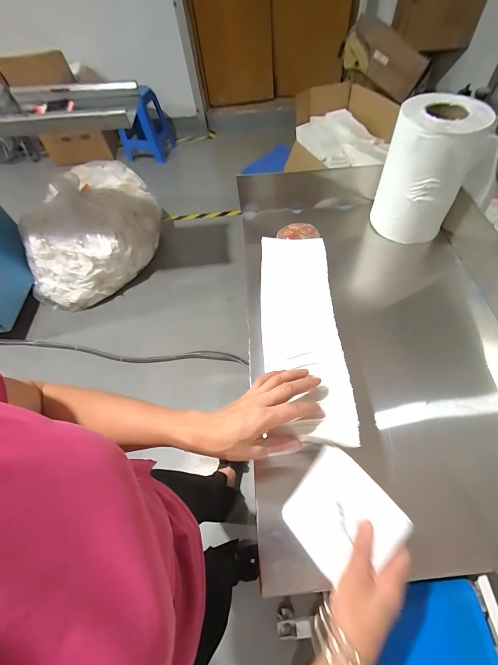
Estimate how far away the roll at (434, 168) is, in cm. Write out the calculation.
Edges: (429, 92), (429, 242)
Real size ≈ 32.7 cm
Apparent size = 242 - 92 = 150 px
Focal length ≈ 280 px
Distance from the camera = focal length * real size / apparent size = 280 * 32.7 / 150 = 61.0 cm
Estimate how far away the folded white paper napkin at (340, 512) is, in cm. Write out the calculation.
Edges: (301, 480), (385, 564)
Real size ≈ 14.2 cm
Apparent size = sqrt((385 - 301)^2 + (564 - 480)^2) = 119 px
Distance from the camera = focal length * real size / apparent size = 280 * 14.2 / 119 = 33.4 cm
